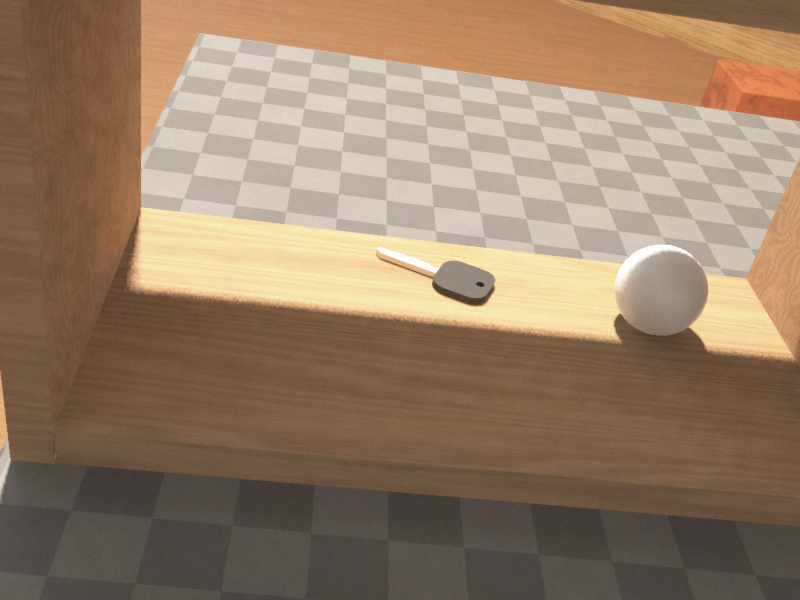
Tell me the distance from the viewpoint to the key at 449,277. Maybe 43.1 cm.
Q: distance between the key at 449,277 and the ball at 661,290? Best guess: 9.5 cm.
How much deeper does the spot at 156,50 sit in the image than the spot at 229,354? About 228.8 cm further away.
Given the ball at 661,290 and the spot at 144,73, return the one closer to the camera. Closer: the ball at 661,290
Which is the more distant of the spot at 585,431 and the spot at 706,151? The spot at 706,151.
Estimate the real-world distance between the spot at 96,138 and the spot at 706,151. ~45.6 cm
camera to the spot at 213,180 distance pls Roughly 50.9 cm.
